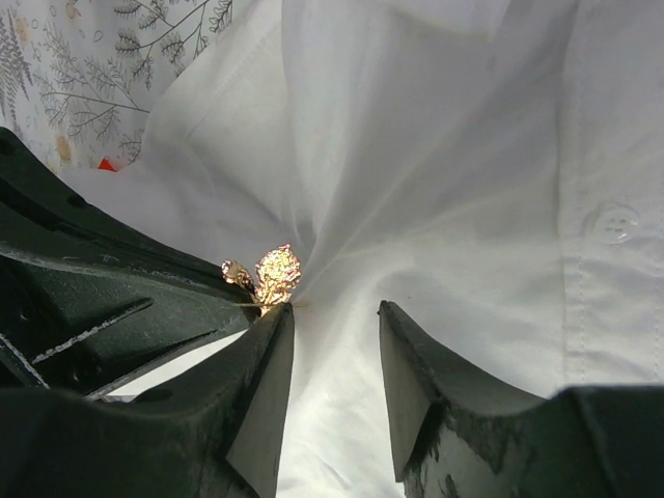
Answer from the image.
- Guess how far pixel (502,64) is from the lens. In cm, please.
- 12cm.
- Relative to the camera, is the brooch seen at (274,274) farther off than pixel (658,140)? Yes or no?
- Yes.
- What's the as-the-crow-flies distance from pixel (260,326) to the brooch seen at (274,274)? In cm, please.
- 4cm.
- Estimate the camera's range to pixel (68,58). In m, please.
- 0.28m.
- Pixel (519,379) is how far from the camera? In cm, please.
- 16cm.
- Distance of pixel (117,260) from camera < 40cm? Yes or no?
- Yes.
